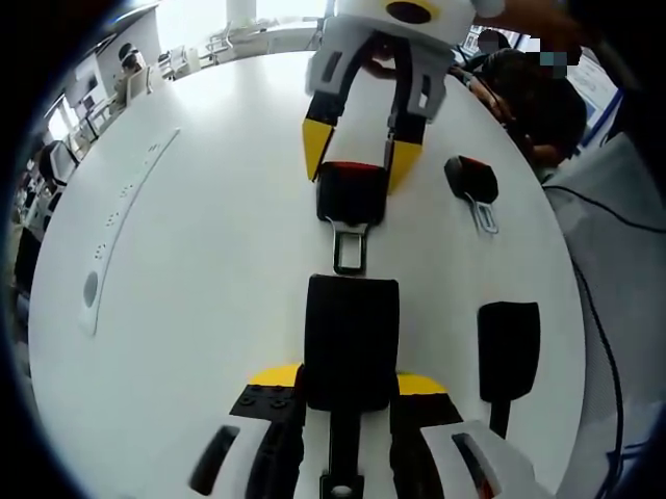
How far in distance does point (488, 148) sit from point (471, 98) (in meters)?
0.250

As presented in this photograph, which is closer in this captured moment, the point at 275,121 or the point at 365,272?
the point at 365,272

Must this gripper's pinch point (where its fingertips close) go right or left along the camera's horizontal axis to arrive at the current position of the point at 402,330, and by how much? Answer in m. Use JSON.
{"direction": "right", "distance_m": 0.034}

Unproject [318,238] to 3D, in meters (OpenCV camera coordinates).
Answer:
(-0.017, -0.020, 0.154)

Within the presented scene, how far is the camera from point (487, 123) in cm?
27.7

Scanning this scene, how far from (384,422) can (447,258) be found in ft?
0.415

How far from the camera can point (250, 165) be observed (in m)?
0.177

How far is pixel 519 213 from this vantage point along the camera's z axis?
19.0 cm

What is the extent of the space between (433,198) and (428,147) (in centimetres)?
8.2

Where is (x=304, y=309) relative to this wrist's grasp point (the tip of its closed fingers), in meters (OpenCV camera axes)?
(-0.028, -0.032, 0.019)

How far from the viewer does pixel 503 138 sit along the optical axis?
263mm

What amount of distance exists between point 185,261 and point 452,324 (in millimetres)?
203

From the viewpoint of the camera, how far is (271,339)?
0.412ft

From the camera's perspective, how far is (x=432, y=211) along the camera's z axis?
0.173 metres

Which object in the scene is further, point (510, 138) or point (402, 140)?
point (510, 138)

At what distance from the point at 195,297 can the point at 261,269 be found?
0.055 metres

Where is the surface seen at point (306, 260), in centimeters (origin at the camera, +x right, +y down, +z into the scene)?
(-2.5, -0.4, 14.7)

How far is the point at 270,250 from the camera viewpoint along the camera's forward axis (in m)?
0.148

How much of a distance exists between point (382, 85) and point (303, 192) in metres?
0.286

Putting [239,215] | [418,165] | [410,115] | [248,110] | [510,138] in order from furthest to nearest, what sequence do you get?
[510,138] → [248,110] → [418,165] → [239,215] → [410,115]

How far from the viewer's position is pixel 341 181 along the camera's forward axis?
0.142 metres

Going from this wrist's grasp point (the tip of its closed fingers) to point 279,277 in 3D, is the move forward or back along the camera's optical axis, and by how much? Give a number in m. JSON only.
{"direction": "forward", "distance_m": 0.025}

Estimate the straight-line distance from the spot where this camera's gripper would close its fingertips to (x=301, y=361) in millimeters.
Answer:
30

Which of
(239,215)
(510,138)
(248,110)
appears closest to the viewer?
(239,215)

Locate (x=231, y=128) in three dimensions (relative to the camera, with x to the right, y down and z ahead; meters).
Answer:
(-0.136, -0.167, 0.202)

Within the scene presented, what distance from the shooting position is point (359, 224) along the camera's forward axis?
148 mm

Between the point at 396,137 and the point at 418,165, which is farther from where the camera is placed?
the point at 418,165
